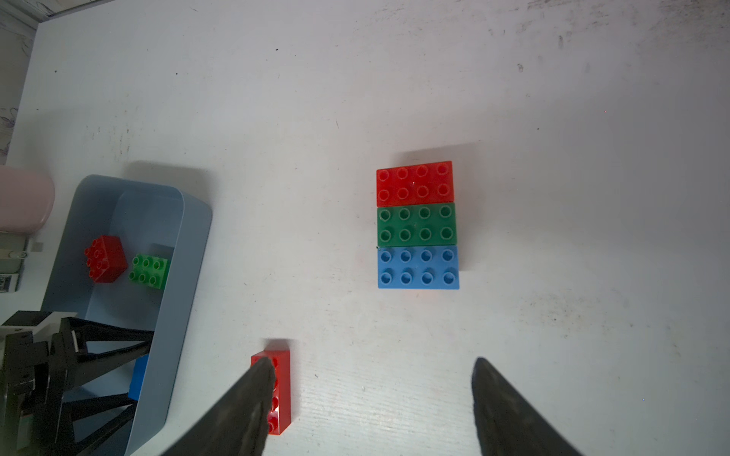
fingertip plane to the green brick at pixel (409, 225) (cm): 12
the blue lego brick at pixel (422, 268) camera range (cm): 20
left/right shift for the blue lego brick at pixel (422, 268) (cm): 4 to the right
side offset the green brick at pixel (409, 225) (cm): 3 to the right
